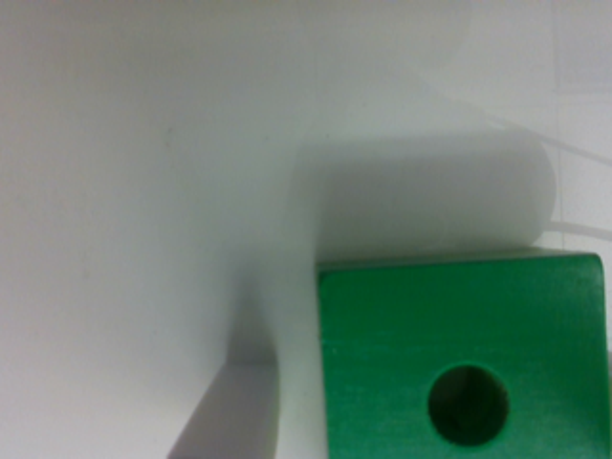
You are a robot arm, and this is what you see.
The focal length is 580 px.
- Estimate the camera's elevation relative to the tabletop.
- It's 0.152 m up.
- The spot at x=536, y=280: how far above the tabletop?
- It's 0.029 m up.
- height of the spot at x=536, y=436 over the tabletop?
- It's 0.029 m up.
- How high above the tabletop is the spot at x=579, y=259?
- It's 0.029 m up.
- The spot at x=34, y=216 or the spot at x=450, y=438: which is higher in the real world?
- The spot at x=450, y=438 is higher.
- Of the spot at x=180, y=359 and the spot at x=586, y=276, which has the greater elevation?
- It's the spot at x=586, y=276.
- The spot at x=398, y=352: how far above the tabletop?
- Its height is 0.029 m.
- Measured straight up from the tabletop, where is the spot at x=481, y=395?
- It's 0.018 m up.
